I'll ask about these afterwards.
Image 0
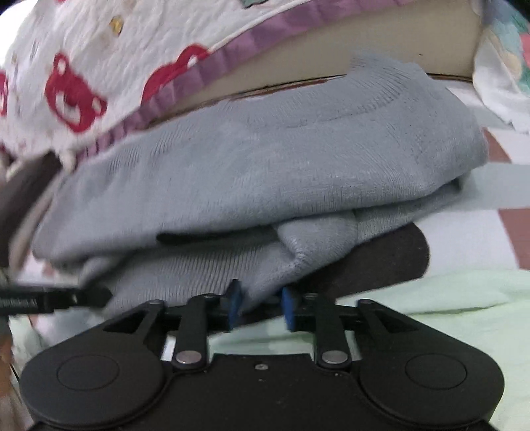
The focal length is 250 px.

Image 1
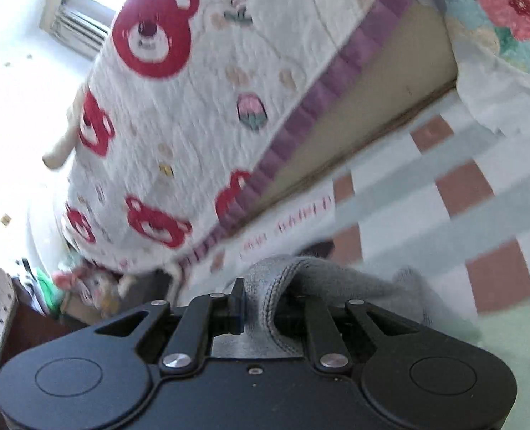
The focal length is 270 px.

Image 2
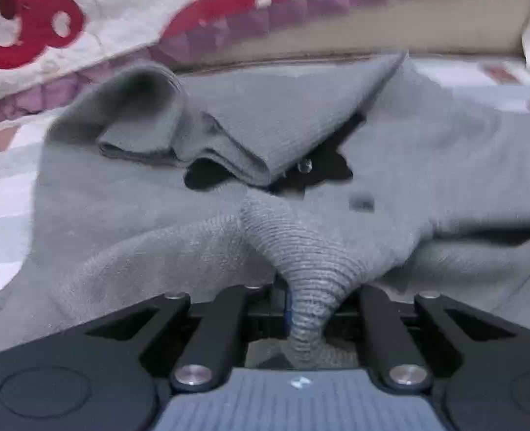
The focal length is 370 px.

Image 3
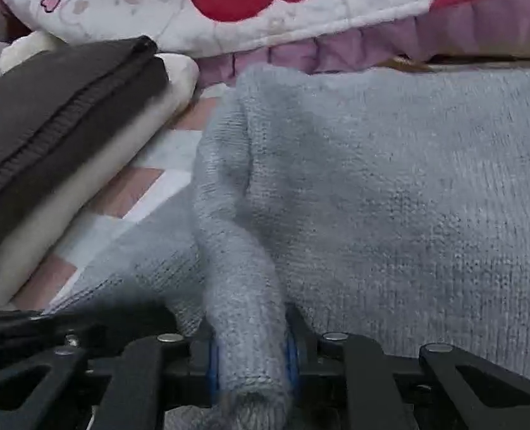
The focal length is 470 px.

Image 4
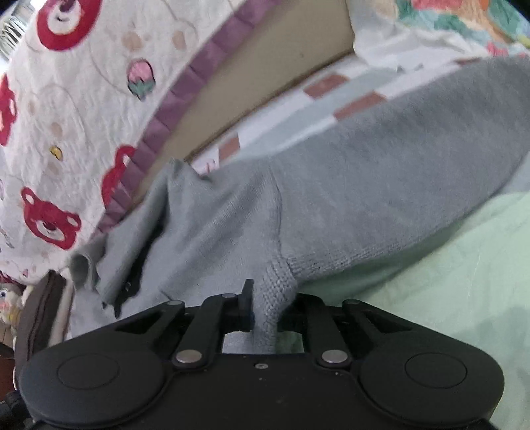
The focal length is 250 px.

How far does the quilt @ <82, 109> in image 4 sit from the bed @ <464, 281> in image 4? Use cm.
61.4 cm.
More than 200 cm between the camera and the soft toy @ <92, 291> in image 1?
Nope.
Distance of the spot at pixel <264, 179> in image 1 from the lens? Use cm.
60.1 cm.
